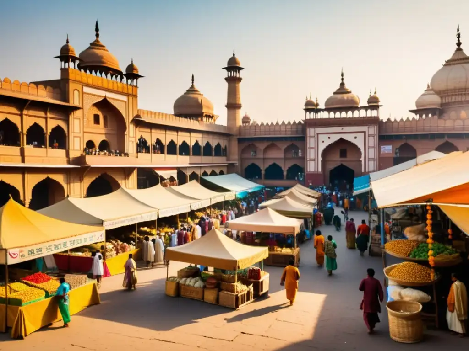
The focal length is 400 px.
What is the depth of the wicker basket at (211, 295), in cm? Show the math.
Endpoints: (211, 288), (211, 303)
Actual size ≈ 30.4 cm
Size in the image = 303 - 288 = 15 px
Distance from the camera = focal length × actual size / size in the image = 400 × 30.4 / 15 = 810.7 cm
